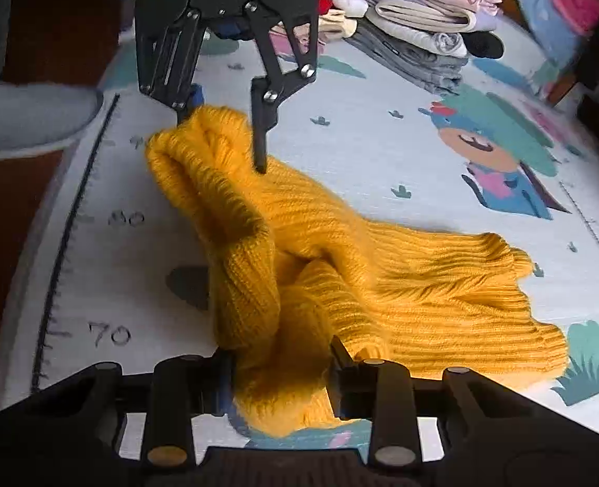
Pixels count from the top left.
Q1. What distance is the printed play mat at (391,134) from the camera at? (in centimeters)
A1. I'd estimate 49.0 centimeters.

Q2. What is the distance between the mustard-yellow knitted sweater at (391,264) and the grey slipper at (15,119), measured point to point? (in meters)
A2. The distance is about 0.368 meters.

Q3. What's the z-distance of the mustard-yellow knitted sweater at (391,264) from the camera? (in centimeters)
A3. Close to 28.3 centimeters.

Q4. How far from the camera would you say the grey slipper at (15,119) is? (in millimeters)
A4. 287 millimeters.

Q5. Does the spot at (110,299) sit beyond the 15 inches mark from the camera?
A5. No

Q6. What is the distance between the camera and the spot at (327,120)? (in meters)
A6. It's roughly 0.465 meters from the lens.

